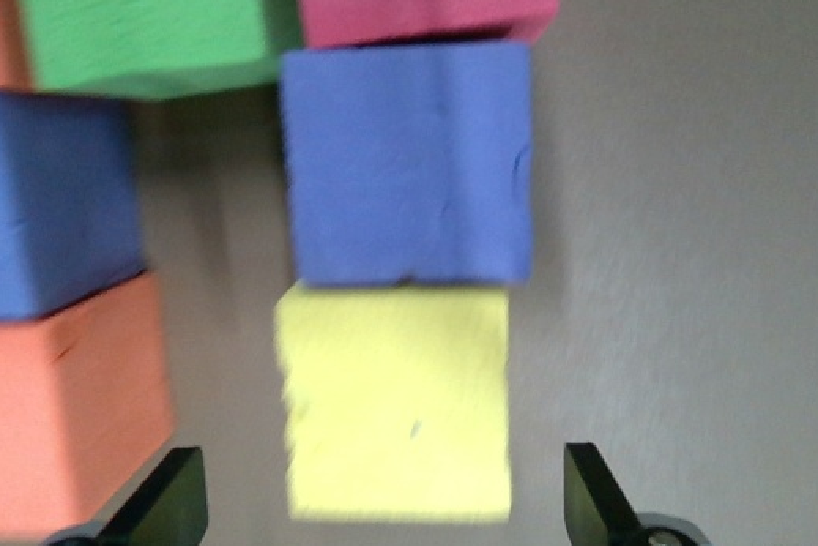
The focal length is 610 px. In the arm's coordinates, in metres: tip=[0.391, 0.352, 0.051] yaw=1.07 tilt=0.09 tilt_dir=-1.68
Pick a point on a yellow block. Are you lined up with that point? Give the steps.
Yellow block: pixel (396, 370)
Going straight down, the gripper lands at: (385, 451)
Error right in the picture ≈ 0.004 m
Error up in the picture ≈ 0.025 m
Picture right, in the arm's axes = (cos(yaw), sin(yaw)) = (cos(1.07), sin(1.07)) = (0.480, 0.877)
Picture up, in the arm's axes = (-sin(yaw), cos(yaw)) = (-0.877, 0.480)
Move = error right · picture right + error up · picture up = 0.004 · (0.480, 0.877) + 0.025 · (-0.877, 0.480) = (-0.020, 0.016) m
Goal = tip + move = (0.391, 0.352) + (-0.020, 0.016) = (0.371, 0.368) m
Length of the move = √((-0.020)² + 0.016²) = 0.026 m
Lined up (within 0.02 m)? 0.026 ≥ 0.02, so no
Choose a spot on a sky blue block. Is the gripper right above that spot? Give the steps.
Sky blue block: pixel (29, 212)
Going straight down, the gripper lands at: (385, 451)
Error right in the picture ≈ -0.098 m
Error up in the picture ≈ 0.065 m
Picture right, in the arm's axes = (cos(yaw), sin(yaw)) = (cos(1.07), sin(1.07)) = (0.480, 0.877)
Picture up, in the arm's axes = (-sin(yaw), cos(yaw)) = (-0.877, 0.480)
Move = error right · picture right + error up · picture up = -0.098 · (0.480, 0.877) + 0.065 · (-0.877, 0.480) = (-0.104, -0.055) m
Goal = tip + move = (0.391, 0.352) + (-0.104, -0.055) = (0.287, 0.297) m
Length of the move = √((-0.104)² + (-0.055)²) = 0.118 m
Lined up (within 0.02 m)? 0.118 ≥ 0.02, so no
